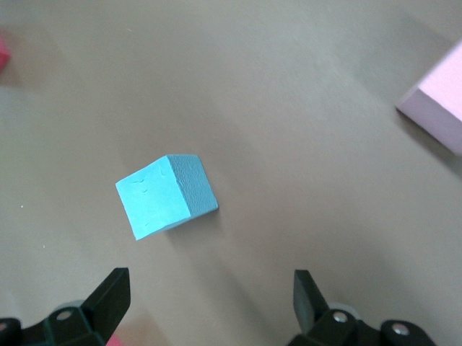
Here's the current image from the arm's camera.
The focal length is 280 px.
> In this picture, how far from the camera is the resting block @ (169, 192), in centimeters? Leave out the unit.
24.1
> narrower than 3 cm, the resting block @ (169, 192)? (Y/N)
N
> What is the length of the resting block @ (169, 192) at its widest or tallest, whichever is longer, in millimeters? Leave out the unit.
83
